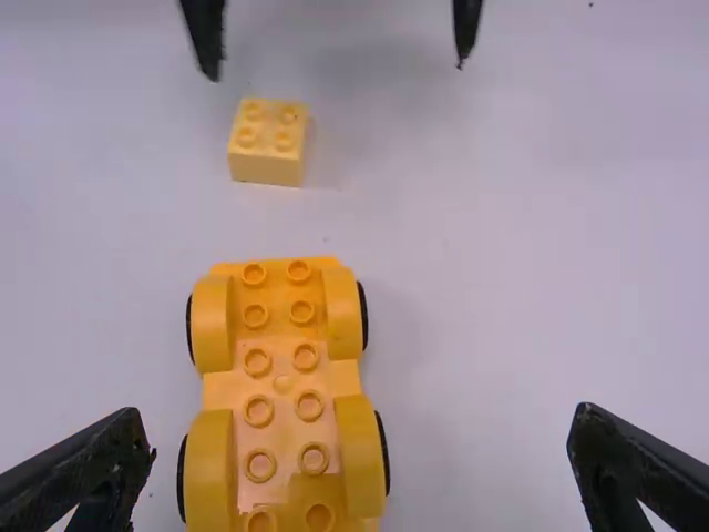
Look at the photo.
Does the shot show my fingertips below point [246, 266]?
yes
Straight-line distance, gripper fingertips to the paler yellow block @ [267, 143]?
0.141m
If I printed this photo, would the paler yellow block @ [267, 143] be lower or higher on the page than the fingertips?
higher
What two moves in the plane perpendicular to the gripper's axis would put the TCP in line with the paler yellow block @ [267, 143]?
left 0.041m and up 0.039m
